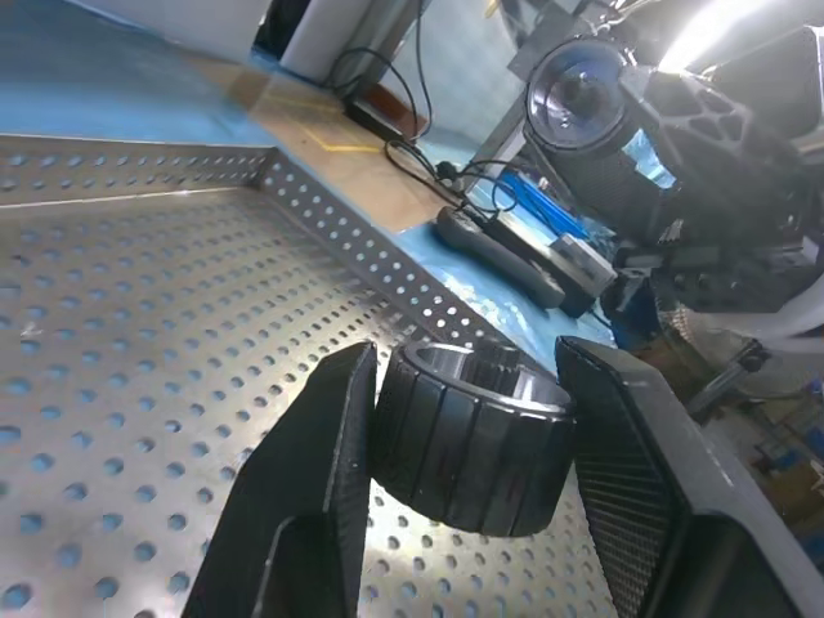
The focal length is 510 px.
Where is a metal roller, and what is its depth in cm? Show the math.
Position in the image: (475, 435)
Edge pixels: (377, 405), (570, 462)
Span in the image = sqrt((570 - 377)**2 + (462 - 405)**2) = 201 px
Actual span ~ 3.4 cm
Depth = focal length * actual span / span in the image = 510 * 3.4 / 201 = 8.6 cm
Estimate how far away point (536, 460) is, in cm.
8.1
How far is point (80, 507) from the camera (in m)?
0.149
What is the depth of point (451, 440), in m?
0.080
